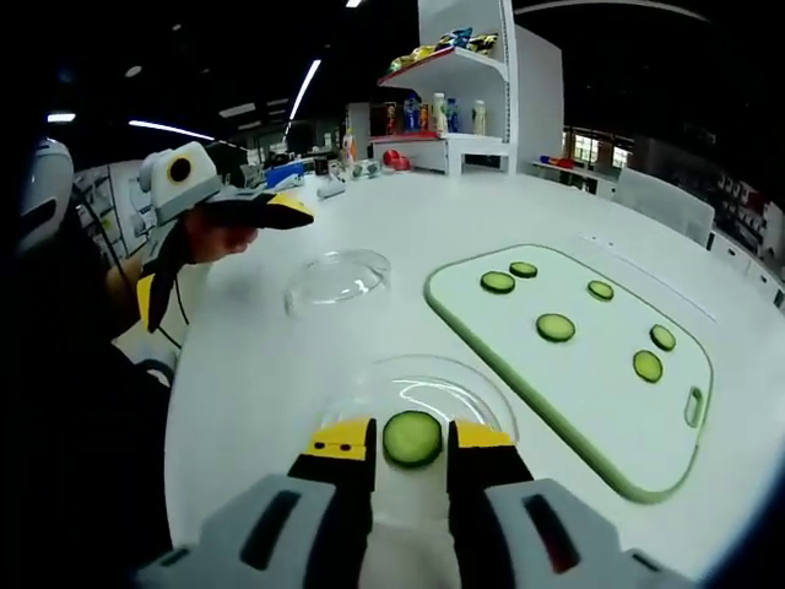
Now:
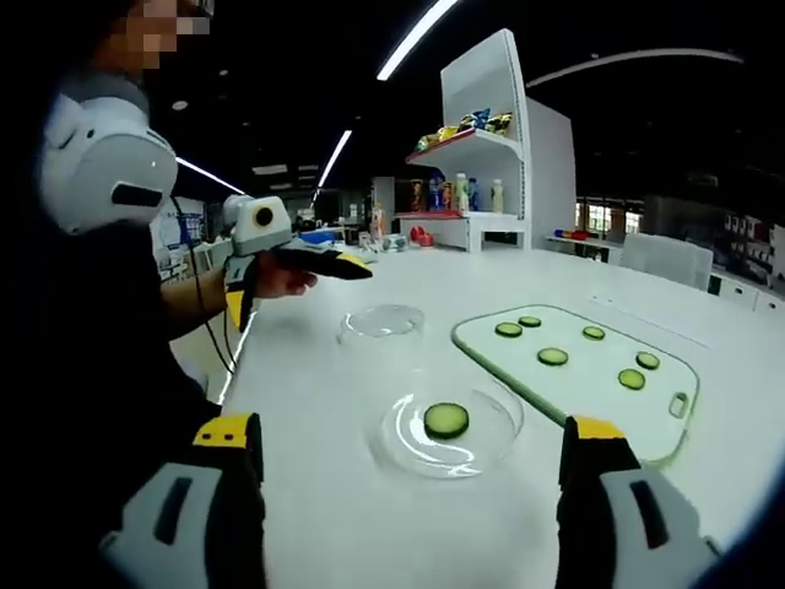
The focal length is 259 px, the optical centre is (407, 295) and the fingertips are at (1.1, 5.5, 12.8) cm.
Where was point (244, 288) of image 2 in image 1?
[156, 270]
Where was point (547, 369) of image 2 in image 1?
[549, 348]
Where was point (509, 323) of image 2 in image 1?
[498, 272]
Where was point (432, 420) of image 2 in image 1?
[393, 440]
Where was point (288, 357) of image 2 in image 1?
[229, 337]
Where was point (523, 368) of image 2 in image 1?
[516, 345]
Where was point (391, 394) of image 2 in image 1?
[342, 378]
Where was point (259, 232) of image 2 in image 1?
[177, 190]
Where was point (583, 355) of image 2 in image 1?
[591, 325]
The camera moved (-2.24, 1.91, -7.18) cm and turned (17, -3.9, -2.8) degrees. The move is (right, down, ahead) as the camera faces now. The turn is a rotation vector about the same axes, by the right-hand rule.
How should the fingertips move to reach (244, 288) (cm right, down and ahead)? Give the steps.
Match in image 1: (156, 270)
Lens distortion: too large to triangulate
Depth by eye: about 21.9 cm
Right of the camera: about -16.0 cm
Down from the camera: about -0.7 cm
From the fingertips = (right, down, depth) - fingertips = (-16.0, -0.7, 21.9) - (1.1, 5.5, 12.8) = (-17.1, -6.2, 9.1) cm
If I closed now, would that point be between the fingertips? no
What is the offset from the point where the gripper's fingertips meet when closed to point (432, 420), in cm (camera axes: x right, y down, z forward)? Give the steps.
Match in image 1: (393, 440)
Lens distortion: noticeable, but triangulation still works here
Without the rotation = (393, 440) rotated by (-17, 3.9, 2.8) degrees = (398, 564)
Disparity in y = 564 - 420 = 144 px
Pixels from centre = 564 - 295 = 269 px
Depth = (focal length * move down - pixels from centre * move ahead) / disparity = (259 * 1.91 - 269 * (-7.18)) / 144 = (494.69 - (-1931.42)) / 144 = 2426.11 / 144 = 16.8 cm
Right of the camera: about 1.8 cm
Down from the camera: about 8.8 cm
From the fingertips = (right, down, depth) - fingertips = (1.8, 8.8, 16.8) - (1.1, 5.5, 12.8) = (0.7, 3.3, 4.0) cm
If I closed now, would that point be between the fingertips? no
